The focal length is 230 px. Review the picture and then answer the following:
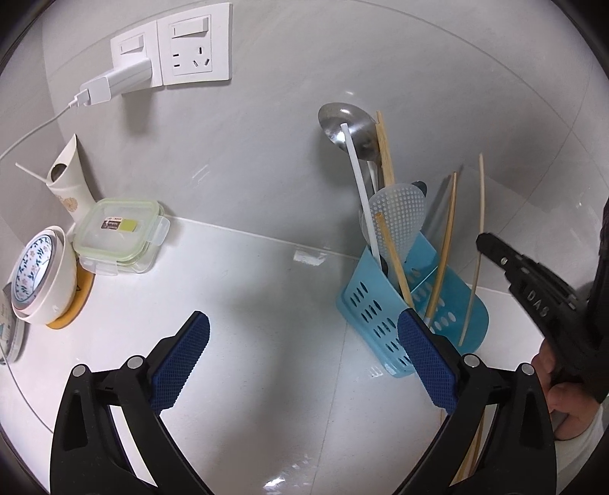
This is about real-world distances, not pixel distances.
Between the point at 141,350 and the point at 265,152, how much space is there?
0.309 metres

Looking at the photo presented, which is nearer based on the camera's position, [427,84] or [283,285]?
[427,84]

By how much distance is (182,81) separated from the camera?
0.581ft

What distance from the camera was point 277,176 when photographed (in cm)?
27.6

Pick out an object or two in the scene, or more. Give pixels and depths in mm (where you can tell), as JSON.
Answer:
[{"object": "ladle", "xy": [341, 119]}, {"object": "blue holder", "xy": [385, 324], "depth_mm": 242}, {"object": "rice paddle", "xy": [400, 213], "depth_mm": 192}]

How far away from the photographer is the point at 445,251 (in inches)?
8.42

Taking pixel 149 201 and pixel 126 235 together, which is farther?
pixel 149 201

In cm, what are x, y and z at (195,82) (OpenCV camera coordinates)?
(-11.4, -18.0, 18.3)

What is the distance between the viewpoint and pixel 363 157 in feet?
0.550

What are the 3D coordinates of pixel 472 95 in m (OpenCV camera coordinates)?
(0.160, -0.146, 0.138)

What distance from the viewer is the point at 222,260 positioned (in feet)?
1.136

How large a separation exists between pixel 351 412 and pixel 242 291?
0.729 feet

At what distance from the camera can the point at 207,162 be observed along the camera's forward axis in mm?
273

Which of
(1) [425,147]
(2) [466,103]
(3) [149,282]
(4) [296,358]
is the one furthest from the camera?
(3) [149,282]

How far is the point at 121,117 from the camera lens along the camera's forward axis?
218 mm

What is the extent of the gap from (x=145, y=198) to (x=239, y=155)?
0.774ft

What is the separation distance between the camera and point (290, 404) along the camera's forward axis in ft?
0.788

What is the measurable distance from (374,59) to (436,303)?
9.97 inches
